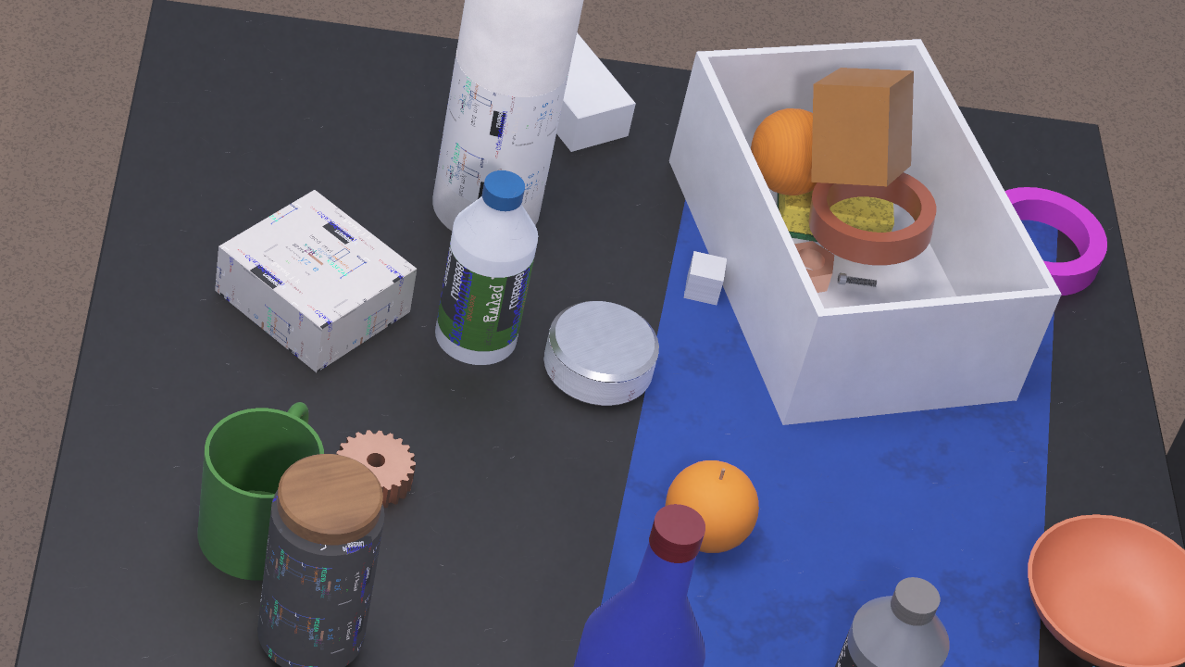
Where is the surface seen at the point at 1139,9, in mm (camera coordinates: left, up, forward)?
(-763, 452, 3496)

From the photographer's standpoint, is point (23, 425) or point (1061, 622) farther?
point (23, 425)

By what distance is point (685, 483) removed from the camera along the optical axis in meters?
1.79

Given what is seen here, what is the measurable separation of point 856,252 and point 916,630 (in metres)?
0.42

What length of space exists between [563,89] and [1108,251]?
516 millimetres

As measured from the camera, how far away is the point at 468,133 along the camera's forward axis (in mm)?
1936

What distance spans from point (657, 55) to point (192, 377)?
1.50 meters

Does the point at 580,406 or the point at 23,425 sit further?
the point at 23,425

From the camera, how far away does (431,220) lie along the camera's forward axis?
2.01 m

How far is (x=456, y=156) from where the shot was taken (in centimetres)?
196.0

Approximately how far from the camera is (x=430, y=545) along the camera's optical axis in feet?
5.85

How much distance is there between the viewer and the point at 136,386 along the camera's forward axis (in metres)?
1.84

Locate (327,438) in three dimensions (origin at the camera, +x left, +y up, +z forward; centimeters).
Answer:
(19.4, -7.7, 183.5)

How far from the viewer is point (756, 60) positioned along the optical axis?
80.48 inches

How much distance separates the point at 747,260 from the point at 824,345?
0.13 meters

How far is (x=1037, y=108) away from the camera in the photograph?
3.30 meters
